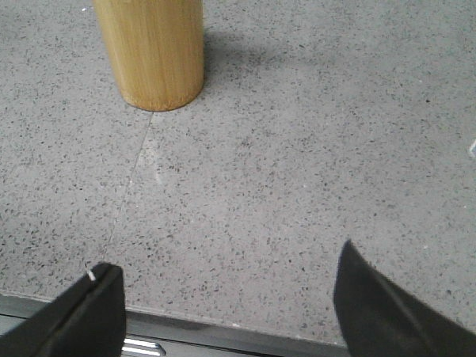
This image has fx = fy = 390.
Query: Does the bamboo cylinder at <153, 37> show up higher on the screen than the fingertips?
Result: yep
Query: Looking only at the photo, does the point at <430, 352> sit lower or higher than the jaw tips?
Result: lower
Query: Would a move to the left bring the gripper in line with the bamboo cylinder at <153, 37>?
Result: yep
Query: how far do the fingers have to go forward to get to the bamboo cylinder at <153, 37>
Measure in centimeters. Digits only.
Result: 19.7
